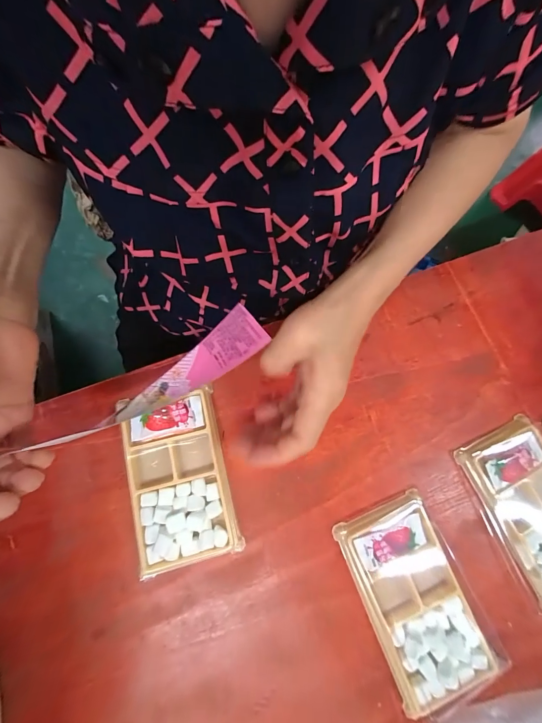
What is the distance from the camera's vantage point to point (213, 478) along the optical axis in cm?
26.2

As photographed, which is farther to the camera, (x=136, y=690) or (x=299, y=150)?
(x=136, y=690)

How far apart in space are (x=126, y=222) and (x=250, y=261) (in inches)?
3.67

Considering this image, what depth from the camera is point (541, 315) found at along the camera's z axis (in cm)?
32.6

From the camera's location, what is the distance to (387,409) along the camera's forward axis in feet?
0.965

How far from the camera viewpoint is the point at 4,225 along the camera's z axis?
22.7 cm

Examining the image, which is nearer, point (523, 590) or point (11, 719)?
point (11, 719)

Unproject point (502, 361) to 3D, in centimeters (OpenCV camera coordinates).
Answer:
(22.3, 0.0, 31.3)

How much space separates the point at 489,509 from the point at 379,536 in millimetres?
98

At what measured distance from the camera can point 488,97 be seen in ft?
0.730

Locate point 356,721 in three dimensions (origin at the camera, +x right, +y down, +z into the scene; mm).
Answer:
(62, 258, 233)

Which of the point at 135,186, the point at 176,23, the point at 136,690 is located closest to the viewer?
the point at 176,23

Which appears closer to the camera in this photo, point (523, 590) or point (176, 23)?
point (176, 23)

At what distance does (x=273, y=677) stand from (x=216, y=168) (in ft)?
1.150

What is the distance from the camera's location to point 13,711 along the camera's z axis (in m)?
0.216

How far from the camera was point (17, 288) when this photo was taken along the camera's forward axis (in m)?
0.208

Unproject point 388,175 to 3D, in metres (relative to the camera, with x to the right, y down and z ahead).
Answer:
(0.081, -0.128, 0.223)

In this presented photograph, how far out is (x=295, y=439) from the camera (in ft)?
0.673

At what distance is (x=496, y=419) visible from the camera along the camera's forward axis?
0.298 m

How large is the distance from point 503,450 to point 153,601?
309 millimetres

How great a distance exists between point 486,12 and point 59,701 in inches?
19.05

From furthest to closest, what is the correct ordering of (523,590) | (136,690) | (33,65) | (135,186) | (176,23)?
(523,590) → (136,690) → (135,186) → (33,65) → (176,23)

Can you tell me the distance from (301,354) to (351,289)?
5.7 centimetres
